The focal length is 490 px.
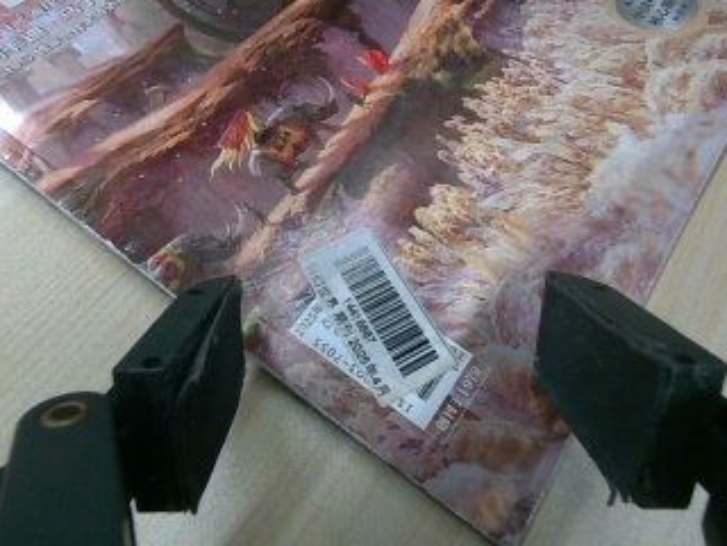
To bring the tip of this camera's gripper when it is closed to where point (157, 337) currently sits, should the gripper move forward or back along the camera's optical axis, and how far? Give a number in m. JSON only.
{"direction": "back", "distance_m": 0.045}

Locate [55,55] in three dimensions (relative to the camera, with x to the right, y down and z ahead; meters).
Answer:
(-0.094, -0.066, 0.147)

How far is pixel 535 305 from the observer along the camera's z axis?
4.55 inches

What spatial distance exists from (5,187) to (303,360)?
10.2cm

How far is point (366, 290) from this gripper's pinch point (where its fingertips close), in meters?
0.008

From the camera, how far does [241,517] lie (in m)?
0.100

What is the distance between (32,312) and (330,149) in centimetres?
8.7

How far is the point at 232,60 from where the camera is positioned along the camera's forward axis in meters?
0.148

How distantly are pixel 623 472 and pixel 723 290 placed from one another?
0.079 meters

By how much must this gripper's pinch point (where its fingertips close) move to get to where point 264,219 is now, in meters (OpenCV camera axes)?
(-0.032, -0.021, 0.012)

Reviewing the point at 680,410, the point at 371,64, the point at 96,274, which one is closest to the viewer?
the point at 680,410

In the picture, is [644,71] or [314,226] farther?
[644,71]

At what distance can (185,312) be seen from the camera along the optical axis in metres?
0.078

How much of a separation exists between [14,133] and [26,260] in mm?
39

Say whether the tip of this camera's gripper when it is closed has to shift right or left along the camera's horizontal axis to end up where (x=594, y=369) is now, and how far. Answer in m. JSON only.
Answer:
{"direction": "right", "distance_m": 0.028}

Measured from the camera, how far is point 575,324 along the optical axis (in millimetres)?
80

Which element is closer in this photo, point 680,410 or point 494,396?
point 680,410

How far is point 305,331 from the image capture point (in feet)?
0.371

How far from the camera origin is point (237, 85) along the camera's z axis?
143 millimetres

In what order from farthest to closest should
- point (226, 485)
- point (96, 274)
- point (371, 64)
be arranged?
point (371, 64), point (96, 274), point (226, 485)

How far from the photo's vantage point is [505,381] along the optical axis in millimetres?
109

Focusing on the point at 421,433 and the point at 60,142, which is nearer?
the point at 421,433

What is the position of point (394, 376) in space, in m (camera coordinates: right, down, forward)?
(0.007, 0.023, 0.109)

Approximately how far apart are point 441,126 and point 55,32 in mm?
124

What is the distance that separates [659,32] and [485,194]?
0.095 m

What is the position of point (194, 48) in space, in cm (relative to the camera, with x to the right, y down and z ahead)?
(-5.2, -6.9, 15.0)

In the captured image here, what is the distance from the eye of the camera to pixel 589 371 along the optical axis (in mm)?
76
